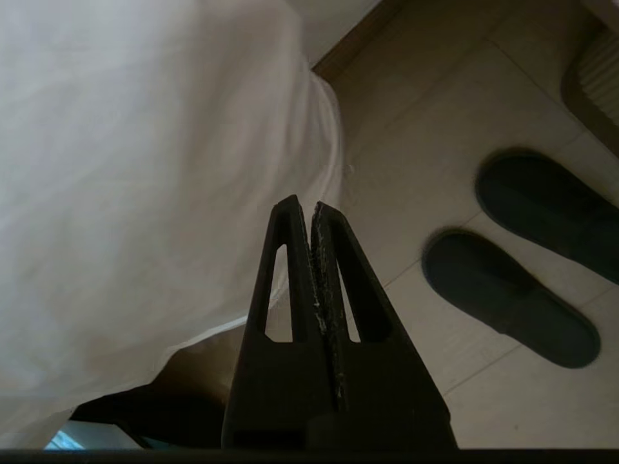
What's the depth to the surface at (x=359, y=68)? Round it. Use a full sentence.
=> The camera sees the surface at (x=359, y=68) at a depth of 28 inches.
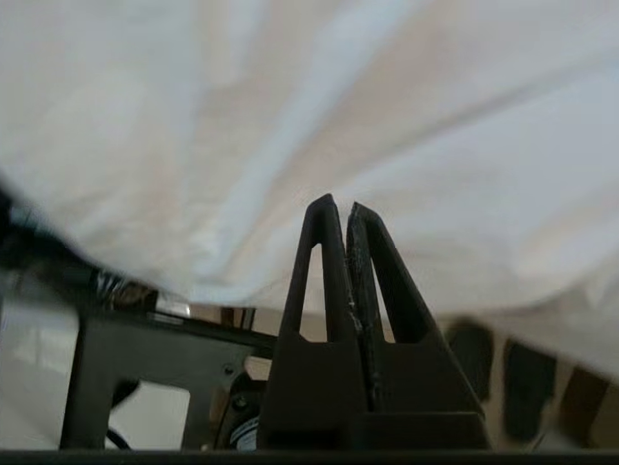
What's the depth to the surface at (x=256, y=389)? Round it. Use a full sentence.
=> The camera sees the surface at (x=256, y=389) at a depth of 15 inches.
